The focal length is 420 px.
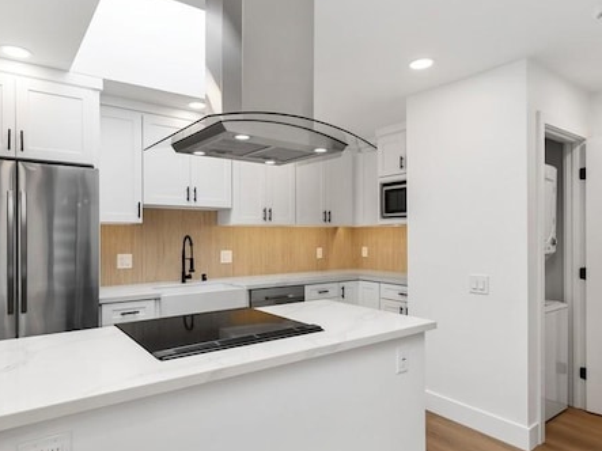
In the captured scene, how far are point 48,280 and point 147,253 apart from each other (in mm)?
1178

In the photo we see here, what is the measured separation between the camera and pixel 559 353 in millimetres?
3344

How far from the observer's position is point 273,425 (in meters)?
1.56

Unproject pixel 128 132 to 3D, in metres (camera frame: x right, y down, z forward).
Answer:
(-1.37, -0.73, 3.20)

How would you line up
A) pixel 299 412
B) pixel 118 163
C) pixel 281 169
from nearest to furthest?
pixel 299 412 → pixel 118 163 → pixel 281 169

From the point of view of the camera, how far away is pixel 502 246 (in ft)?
9.38

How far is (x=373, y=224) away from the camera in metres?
4.64

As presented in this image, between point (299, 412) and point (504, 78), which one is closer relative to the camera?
point (299, 412)

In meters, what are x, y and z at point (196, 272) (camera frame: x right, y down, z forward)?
(-1.01, 0.45, 3.88)

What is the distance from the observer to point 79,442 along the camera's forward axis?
1.13 m

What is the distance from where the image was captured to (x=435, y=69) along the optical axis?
2.95 m

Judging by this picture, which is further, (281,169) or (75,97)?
(281,169)

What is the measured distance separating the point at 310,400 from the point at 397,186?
2677 mm

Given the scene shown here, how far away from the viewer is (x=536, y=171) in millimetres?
2818

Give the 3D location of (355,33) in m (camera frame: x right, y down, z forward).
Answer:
(0.29, -1.06, 2.37)

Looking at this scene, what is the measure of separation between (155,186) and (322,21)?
6.12ft

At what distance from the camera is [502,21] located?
2317 mm

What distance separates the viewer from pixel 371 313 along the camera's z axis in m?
2.25

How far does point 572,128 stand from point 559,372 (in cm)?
186

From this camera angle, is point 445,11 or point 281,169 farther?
point 281,169

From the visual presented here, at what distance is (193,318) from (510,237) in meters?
2.07

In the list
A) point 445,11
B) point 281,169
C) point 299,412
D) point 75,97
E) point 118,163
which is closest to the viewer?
point 299,412

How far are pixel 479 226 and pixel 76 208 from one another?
268cm
